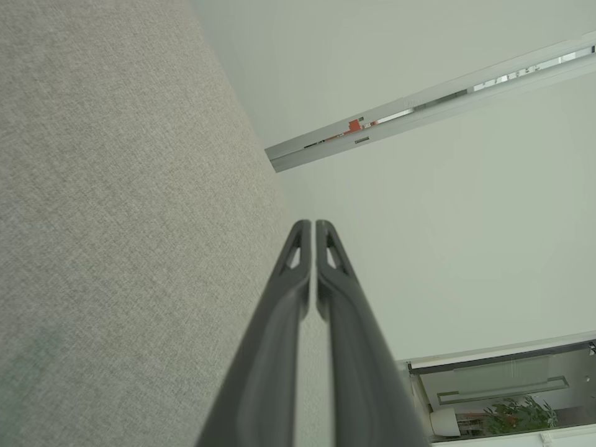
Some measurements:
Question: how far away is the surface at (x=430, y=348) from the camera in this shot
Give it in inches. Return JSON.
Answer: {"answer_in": 46.6}

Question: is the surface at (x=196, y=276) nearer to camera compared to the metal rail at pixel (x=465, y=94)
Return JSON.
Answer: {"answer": true}

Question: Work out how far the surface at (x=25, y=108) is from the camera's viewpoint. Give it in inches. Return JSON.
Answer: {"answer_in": 5.9}

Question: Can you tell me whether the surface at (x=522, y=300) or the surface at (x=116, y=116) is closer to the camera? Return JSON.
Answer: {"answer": "surface at (x=116, y=116)"}

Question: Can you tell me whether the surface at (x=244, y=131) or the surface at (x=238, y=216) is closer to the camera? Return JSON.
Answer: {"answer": "surface at (x=238, y=216)"}

